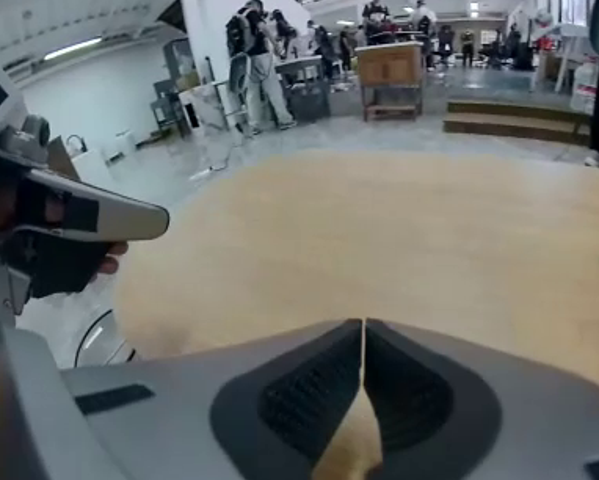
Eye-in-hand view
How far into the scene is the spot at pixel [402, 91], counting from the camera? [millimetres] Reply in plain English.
Looking through the camera, the spot at pixel [402, 91] is about 2071 millimetres away.
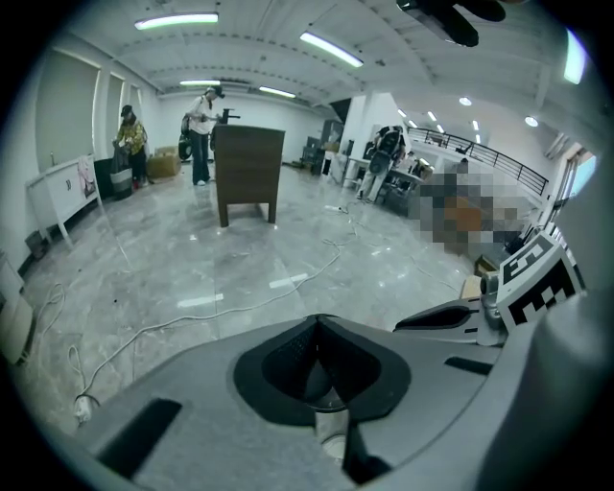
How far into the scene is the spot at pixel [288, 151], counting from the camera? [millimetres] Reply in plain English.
Looking through the camera, the spot at pixel [288, 151] is about 5374 millimetres away.
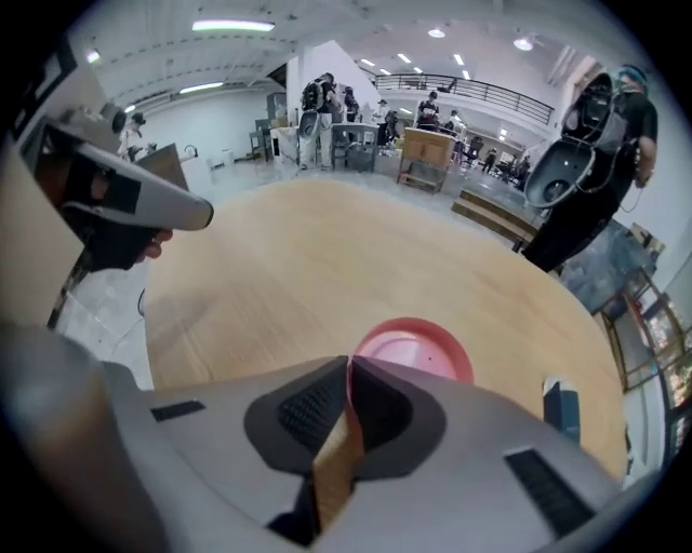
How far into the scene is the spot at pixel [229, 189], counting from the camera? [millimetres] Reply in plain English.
Looking through the camera, the spot at pixel [229, 189] is about 1863 millimetres away.
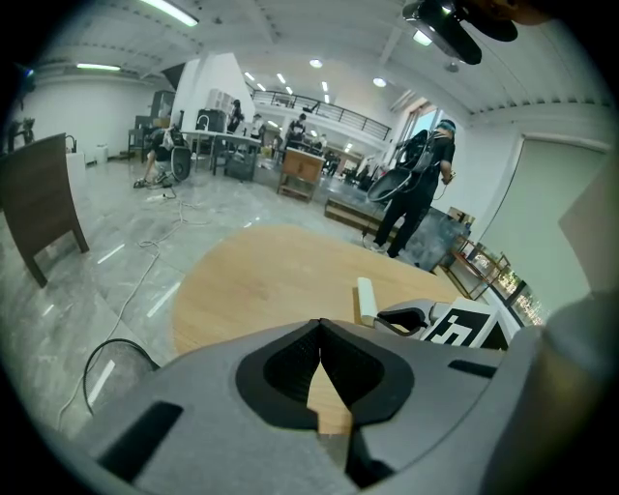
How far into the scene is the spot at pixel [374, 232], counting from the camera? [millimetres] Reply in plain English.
Looking through the camera, the spot at pixel [374, 232] is about 2195 millimetres away.
